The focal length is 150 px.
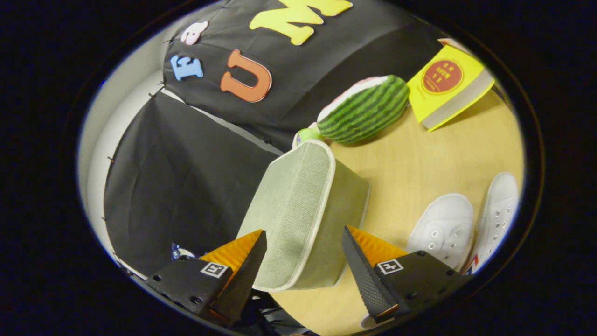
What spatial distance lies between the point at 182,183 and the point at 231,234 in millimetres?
513

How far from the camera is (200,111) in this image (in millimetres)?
859

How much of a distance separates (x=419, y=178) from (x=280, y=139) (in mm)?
860

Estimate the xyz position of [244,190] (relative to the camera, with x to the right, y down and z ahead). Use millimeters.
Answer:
(-381, 150, 922)

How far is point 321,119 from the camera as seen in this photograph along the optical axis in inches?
14.71

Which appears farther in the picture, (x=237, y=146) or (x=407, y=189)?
(x=237, y=146)

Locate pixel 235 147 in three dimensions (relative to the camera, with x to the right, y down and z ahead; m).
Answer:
(-0.450, -0.173, 0.932)

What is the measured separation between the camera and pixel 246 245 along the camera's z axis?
0.101 meters

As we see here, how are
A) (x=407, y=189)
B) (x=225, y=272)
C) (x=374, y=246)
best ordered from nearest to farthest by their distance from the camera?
1. (x=225, y=272)
2. (x=374, y=246)
3. (x=407, y=189)

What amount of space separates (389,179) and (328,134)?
0.209 metres

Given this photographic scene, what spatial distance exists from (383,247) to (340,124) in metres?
0.319

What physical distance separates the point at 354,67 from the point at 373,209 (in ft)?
1.798

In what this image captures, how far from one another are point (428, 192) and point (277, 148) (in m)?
0.981

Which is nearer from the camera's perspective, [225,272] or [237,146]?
[225,272]

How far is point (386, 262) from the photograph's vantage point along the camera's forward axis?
0.062 m

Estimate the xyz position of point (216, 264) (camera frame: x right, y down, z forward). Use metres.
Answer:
(-0.052, 0.065, 0.060)

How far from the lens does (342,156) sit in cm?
46.7

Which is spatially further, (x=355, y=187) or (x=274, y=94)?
(x=274, y=94)

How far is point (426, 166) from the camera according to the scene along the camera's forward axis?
0.683 feet

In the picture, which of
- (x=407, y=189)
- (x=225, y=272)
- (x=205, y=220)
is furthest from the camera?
(x=205, y=220)

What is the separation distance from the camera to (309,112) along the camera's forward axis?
2.242ft

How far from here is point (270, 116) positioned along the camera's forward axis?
0.789 m

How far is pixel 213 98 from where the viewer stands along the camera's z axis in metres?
0.756
